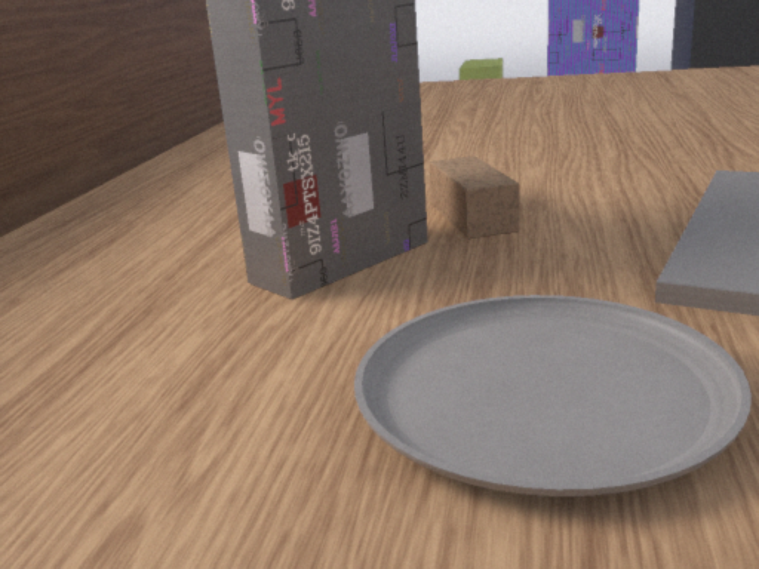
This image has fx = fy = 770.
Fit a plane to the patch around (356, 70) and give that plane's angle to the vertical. approximately 0 degrees
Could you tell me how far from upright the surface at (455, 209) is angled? approximately 0 degrees
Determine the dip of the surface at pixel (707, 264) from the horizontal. approximately 0 degrees
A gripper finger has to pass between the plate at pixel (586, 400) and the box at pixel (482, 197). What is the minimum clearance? approximately 4 inches
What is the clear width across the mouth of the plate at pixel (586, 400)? approximately 5 inches
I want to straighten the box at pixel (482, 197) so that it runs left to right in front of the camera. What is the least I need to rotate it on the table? approximately 77 degrees
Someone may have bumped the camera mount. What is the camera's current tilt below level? approximately 22 degrees
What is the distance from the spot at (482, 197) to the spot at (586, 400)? approximately 7 inches
